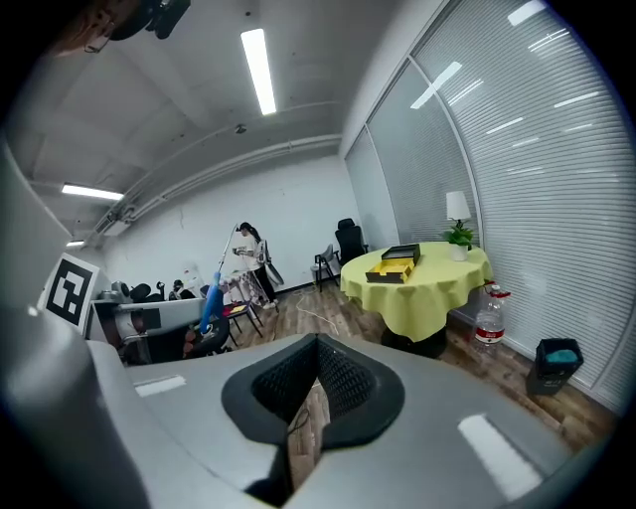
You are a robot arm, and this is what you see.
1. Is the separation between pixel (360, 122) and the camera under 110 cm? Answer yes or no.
No
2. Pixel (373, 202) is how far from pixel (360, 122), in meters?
1.238 m
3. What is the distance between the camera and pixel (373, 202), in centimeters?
226.0 cm
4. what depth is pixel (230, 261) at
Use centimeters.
290.5 cm
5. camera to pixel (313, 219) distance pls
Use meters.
3.043 m
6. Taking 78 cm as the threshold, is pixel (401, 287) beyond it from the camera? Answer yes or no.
No
